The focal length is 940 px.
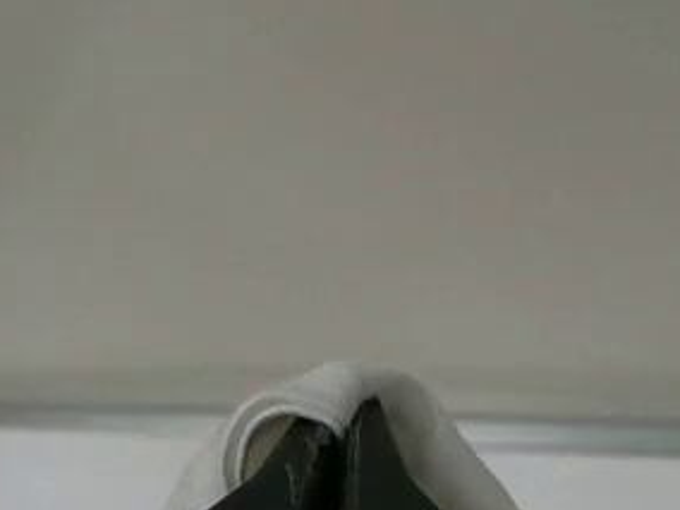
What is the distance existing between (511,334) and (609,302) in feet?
0.234

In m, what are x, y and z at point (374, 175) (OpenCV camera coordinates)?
(0.019, -0.042, 0.513)

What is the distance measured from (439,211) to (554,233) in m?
0.065

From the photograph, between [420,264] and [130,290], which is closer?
[420,264]

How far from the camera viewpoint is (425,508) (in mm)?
97

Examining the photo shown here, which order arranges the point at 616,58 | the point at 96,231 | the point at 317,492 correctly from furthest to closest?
the point at 96,231
the point at 616,58
the point at 317,492

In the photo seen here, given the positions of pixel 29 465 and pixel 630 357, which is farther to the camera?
pixel 29 465

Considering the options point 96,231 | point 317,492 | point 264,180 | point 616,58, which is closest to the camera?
point 317,492

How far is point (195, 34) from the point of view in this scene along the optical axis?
461mm

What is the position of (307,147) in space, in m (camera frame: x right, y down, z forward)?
(-0.017, -0.057, 0.506)

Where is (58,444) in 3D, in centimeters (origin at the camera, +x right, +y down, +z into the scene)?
(-23.6, 16.0, 79.6)

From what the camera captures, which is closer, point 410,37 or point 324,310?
point 410,37

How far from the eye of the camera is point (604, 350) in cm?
59.7

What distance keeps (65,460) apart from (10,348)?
108 millimetres

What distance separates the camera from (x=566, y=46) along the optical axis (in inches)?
16.63

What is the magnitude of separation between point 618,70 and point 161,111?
0.235 m

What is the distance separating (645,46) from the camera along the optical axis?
0.414 metres

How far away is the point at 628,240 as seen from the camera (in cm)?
51.4

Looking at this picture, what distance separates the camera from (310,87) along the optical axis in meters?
0.473

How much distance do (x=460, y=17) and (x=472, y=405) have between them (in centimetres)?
34.1

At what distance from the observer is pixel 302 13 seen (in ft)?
1.439

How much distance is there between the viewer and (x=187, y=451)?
2.478 feet

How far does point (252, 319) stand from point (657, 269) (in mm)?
270
